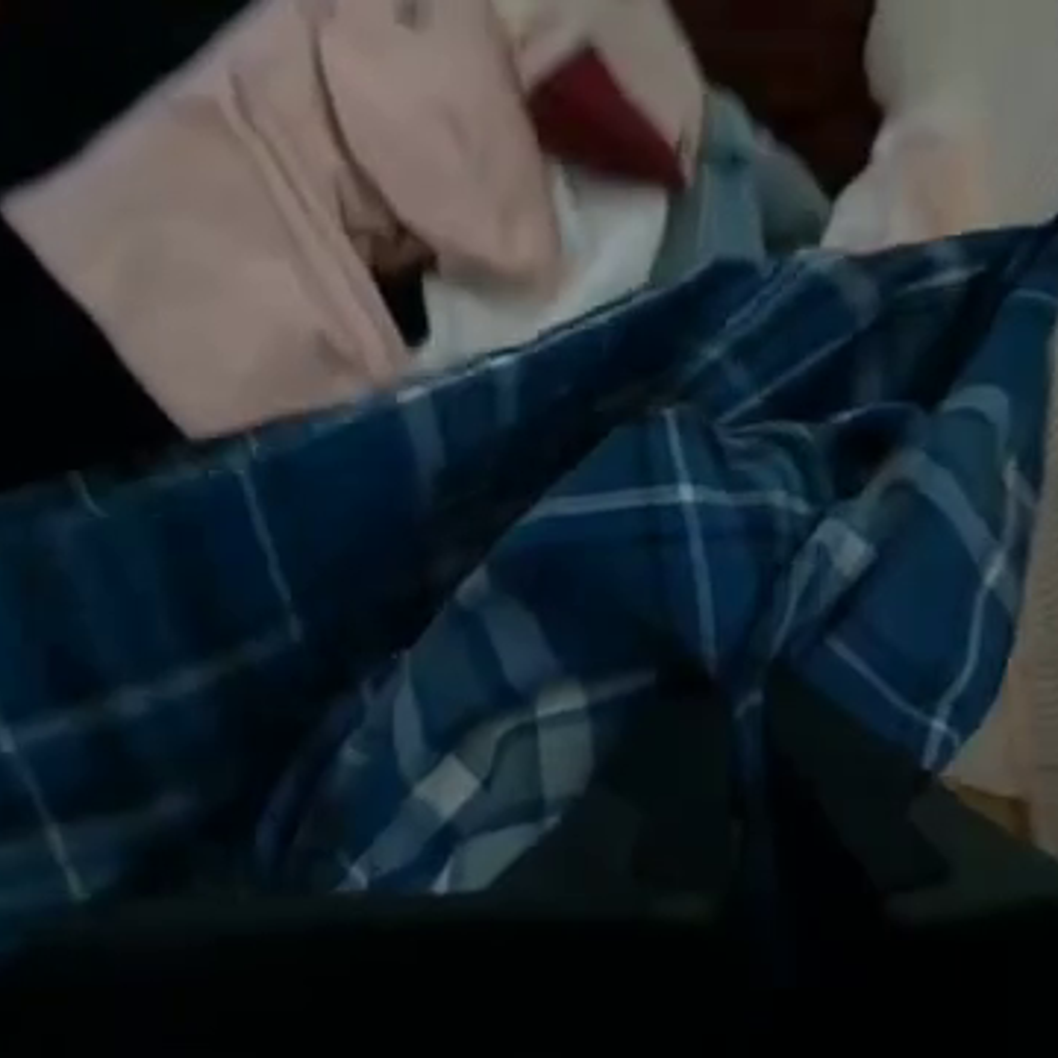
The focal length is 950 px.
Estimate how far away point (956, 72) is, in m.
0.279
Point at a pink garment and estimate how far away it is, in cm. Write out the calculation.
Pixel: (327, 142)
Endpoints: (125, 356), (511, 58)
Size in the image = √((511 - 125)² + (356 - 58)²) = 488 px
Actual size ≈ 11.8 cm
Depth = focal length · actual size / size in the image = 950 · 11.8 / 488 = 23.0 cm
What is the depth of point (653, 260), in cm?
26.4
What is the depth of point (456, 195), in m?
0.232
